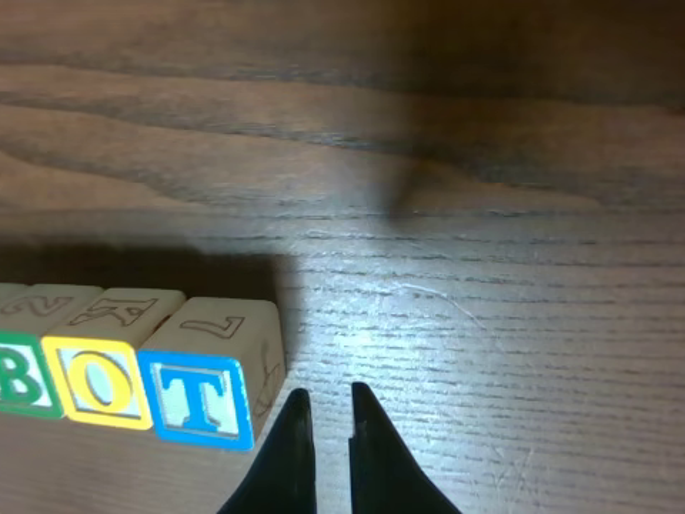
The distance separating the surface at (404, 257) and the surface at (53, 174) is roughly 11.0 centimetres.
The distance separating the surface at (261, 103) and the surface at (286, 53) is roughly 1.4 centimetres.
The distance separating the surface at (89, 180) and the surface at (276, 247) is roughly 6.1 centimetres.
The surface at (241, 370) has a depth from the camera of 11.4 centimetres.
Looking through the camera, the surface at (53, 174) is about 13.8 centimetres away.
